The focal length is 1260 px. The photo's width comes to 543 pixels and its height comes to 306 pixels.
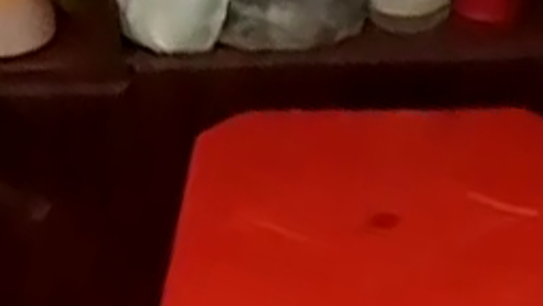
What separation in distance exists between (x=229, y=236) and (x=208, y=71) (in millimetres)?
280

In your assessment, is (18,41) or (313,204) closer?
(313,204)

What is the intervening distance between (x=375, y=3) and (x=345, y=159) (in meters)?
0.258

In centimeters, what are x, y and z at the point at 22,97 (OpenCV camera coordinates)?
(-20.9, -4.7, 107.9)

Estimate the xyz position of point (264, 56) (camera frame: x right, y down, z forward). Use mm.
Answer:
(-6, -83, 1087)

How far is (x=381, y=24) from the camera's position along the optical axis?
1111mm

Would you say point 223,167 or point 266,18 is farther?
point 266,18

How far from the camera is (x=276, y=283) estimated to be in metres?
0.858

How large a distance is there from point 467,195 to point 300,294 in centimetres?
13.3

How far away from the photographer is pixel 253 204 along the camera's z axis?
2.777 ft

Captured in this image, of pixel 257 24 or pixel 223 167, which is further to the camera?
pixel 257 24

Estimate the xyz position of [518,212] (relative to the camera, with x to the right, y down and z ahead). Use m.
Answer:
(0.171, 0.042, 0.862)

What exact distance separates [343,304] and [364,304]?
1.5 centimetres

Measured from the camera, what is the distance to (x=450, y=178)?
86.6cm

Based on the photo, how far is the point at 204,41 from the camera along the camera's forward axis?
1066mm

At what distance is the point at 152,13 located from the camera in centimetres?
107.0

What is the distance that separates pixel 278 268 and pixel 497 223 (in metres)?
0.154

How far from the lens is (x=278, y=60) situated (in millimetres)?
1092

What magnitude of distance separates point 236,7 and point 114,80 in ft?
0.443

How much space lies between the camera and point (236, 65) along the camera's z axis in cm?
109.6

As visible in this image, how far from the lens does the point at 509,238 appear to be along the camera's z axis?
33.92 inches
